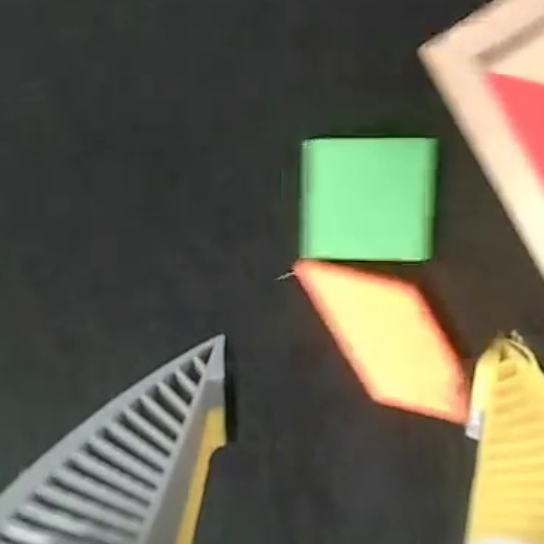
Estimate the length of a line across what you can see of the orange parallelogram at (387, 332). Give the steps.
Physical size ≈ 5.1 cm
Endpoints: (346, 267), (442, 419)
Apparent size = √((442 − 346)² + (419 − 267)²) = 180 px
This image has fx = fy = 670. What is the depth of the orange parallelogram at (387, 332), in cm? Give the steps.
Distance = focal length × physical size ÷ apparent size = 670 × 5.1 ÷ 180 = 19.0 cm
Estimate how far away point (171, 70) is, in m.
0.216
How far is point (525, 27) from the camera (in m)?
0.183
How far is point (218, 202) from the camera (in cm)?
21.2
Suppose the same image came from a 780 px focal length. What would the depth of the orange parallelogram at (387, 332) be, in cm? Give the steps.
Distance = focal length × physical size ÷ apparent size = 780 × 5.1 ÷ 180 = 22.1 cm
